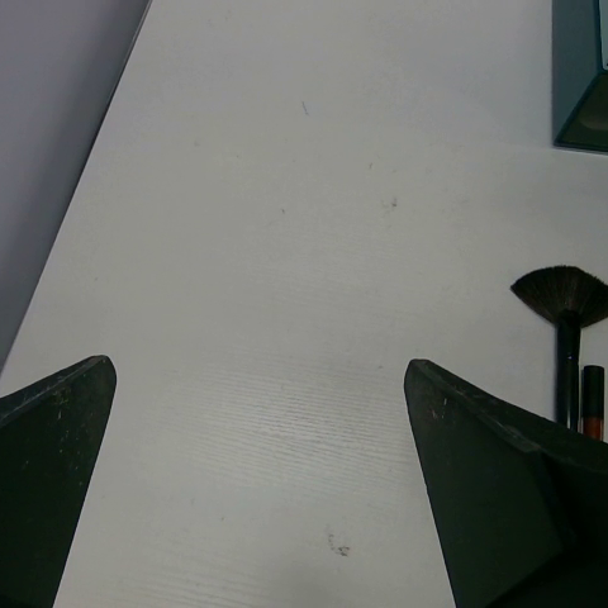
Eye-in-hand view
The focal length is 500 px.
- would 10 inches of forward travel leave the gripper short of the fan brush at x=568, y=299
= no
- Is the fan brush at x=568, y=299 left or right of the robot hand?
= right
